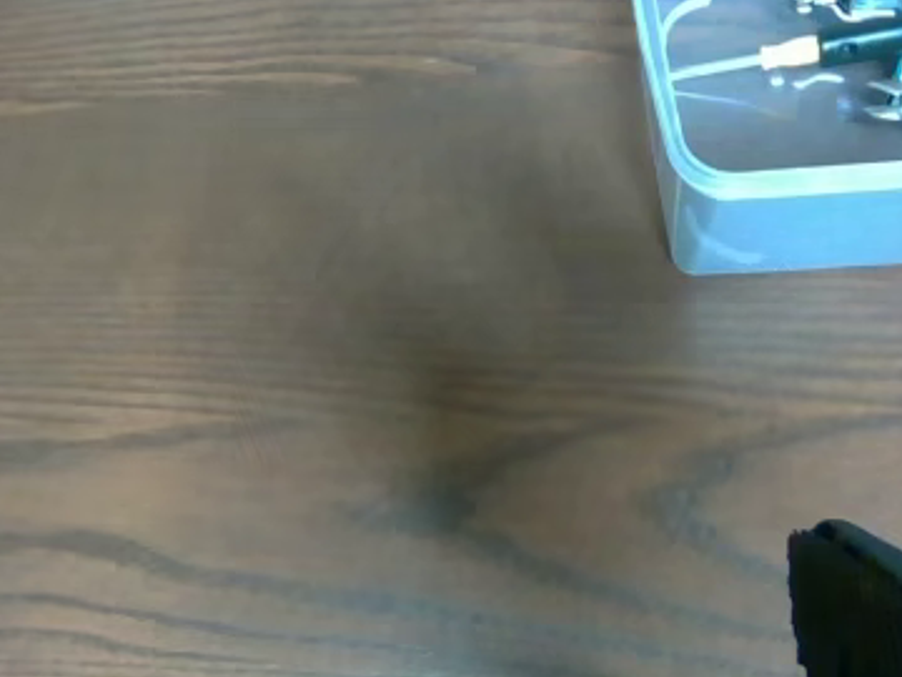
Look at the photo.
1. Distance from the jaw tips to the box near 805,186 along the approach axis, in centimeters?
16.9 cm.
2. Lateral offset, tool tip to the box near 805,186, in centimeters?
Right 12.6 cm.
